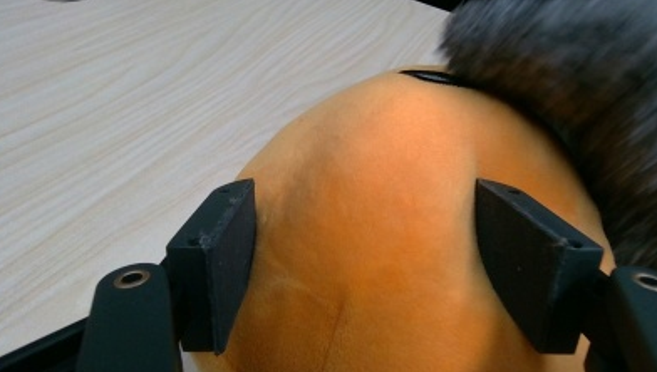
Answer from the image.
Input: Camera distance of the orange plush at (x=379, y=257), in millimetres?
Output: approximately 79mm
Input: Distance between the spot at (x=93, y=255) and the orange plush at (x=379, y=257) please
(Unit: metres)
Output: approximately 0.146m
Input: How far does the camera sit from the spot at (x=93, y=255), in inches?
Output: approximately 6.5in
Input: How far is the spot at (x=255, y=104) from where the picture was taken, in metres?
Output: approximately 0.251m
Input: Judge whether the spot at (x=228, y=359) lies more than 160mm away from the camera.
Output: no
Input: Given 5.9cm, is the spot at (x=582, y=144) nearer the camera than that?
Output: no
